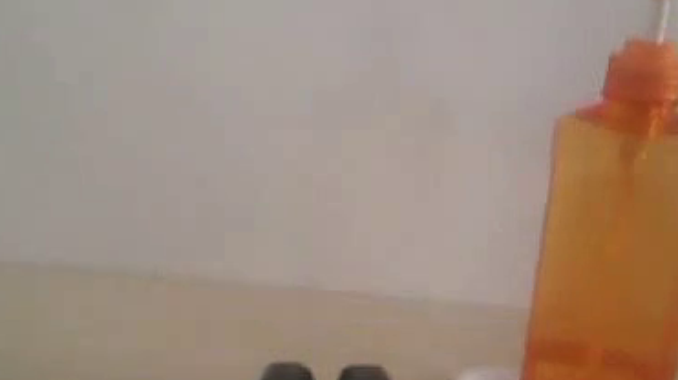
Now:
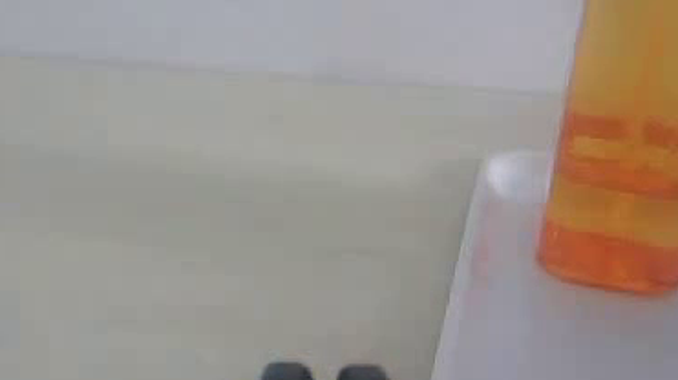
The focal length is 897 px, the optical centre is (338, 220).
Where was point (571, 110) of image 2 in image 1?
[533, 338]
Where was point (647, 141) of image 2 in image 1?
[605, 374]
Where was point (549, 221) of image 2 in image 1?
out of view
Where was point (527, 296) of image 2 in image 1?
out of view
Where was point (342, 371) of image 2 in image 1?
on the gripper
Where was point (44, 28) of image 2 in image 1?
[37, 236]
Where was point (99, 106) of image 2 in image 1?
[84, 313]
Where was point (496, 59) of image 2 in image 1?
[465, 275]
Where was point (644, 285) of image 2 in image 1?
out of view
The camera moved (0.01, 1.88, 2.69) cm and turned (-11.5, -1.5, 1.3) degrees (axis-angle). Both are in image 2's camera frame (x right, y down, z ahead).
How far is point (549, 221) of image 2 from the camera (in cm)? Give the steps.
In image 1: out of view, so can't triangulate
Depth ~ 45.6 cm
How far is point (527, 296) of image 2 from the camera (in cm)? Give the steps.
In image 1: out of view, so can't triangulate
Depth ~ 45.7 cm
